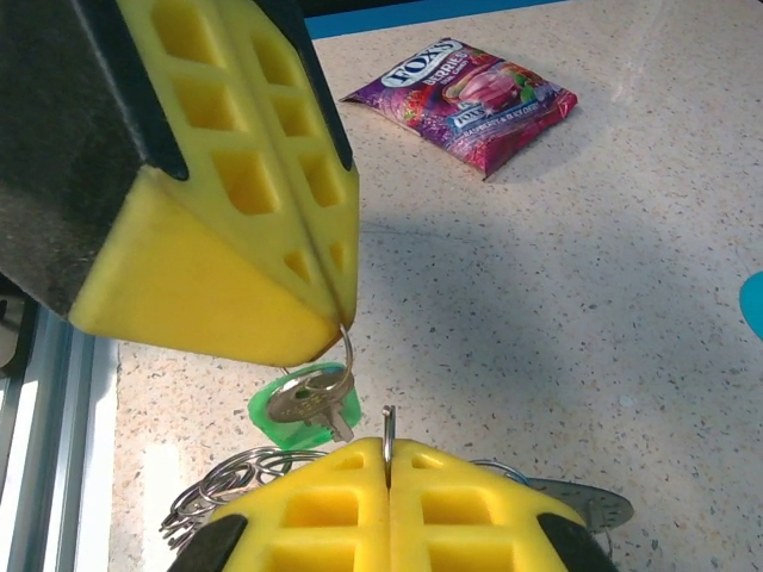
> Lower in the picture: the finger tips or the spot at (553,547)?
The spot at (553,547).
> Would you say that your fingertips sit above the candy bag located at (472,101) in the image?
No.
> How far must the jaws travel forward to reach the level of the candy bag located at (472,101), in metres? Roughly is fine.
Roughly 0.34 metres.
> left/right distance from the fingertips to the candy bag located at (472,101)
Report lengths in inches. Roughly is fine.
Right 3 inches.
